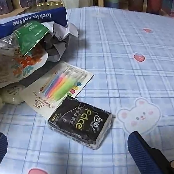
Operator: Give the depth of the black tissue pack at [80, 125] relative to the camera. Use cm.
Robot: about 17.0 cm
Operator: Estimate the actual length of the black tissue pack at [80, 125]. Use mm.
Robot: about 66 mm
